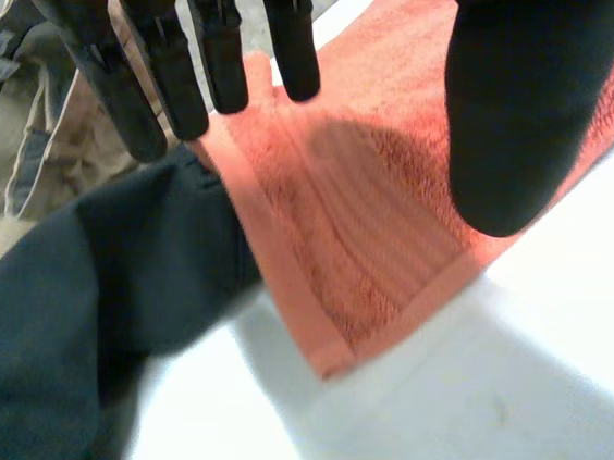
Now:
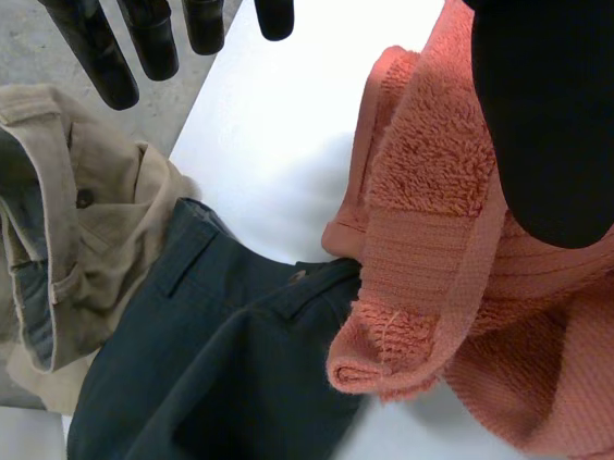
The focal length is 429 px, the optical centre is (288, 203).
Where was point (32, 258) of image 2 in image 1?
[47, 128]
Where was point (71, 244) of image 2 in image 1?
[82, 125]
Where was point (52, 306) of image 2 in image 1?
[44, 160]
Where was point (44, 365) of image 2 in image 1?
[14, 213]
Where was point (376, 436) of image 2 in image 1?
[237, 322]
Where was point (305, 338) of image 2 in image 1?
[209, 199]
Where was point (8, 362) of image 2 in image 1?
out of view
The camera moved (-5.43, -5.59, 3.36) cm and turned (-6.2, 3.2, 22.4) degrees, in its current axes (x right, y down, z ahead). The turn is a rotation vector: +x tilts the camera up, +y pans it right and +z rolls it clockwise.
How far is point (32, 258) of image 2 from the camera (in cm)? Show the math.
Same point in image 1: (47, 128)
Lens distortion: small
Corrected for the turn = (47, 128) rotated by (6.2, -3.2, -22.4) degrees = (-9, 185)
Shift in y = 185 - 258 = -73 px
Pixels from centre = 185 - 203 = -18 px
Depth = (focal length · move down - pixels from centre · move ahead) / shift = (429 · (-5.59) - (-18) · 3.36) / (-73) = (-2398.11 - (-60.48)) / (-73) = -2337.63 / (-73) = 32.0 cm
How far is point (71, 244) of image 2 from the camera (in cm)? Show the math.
Same point in image 1: (82, 125)
Lens distortion: small
Corrected for the turn = (82, 125) rotated by (6.2, -3.2, -22.4) degrees = (24, 168)
Shift in y = 168 - 244 = -76 px
Pixels from centre = 168 - 203 = -35 px
Depth = (focal length · move down - pixels from centre · move ahead) / shift = (429 · (-5.59) - (-35) · 3.36) / (-76) = (-2398.11 - (-117.6)) / (-76) = -2280.51 / (-76) = 30.0 cm
